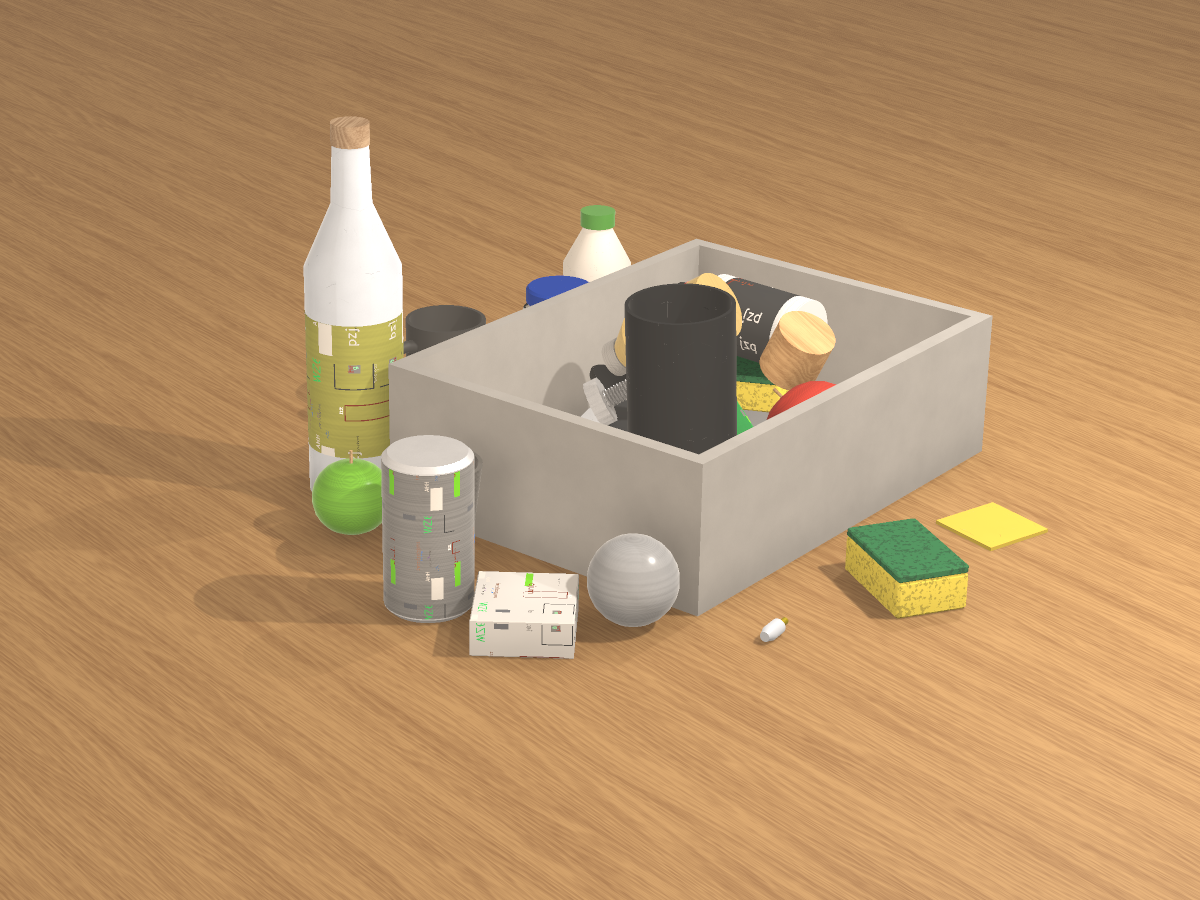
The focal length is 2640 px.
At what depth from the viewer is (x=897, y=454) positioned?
2088mm

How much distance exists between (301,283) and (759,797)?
103.5cm

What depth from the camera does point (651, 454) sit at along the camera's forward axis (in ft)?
6.209

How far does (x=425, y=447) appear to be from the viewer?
1.880 m

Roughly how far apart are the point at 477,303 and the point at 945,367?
22.24 inches

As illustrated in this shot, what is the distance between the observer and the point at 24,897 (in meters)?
1.559

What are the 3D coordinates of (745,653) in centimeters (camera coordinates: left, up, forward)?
(-10.2, -14.3, 186.0)

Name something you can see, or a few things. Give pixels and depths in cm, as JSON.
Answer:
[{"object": "sponge", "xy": [906, 568], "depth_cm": 191.0}, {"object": "bottle", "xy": [350, 312], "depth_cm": 201.8}]

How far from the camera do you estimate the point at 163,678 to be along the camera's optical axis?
1.812m

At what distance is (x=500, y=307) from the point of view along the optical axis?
8.215ft

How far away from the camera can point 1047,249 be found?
2.688m

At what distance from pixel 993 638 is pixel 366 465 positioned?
1.616 feet

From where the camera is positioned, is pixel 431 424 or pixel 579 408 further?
pixel 579 408

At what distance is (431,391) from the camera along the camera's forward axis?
6.607ft

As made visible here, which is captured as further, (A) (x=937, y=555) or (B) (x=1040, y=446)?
(B) (x=1040, y=446)

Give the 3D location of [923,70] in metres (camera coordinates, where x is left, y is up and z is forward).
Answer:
(-0.408, 0.478, 3.327)

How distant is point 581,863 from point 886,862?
186 millimetres
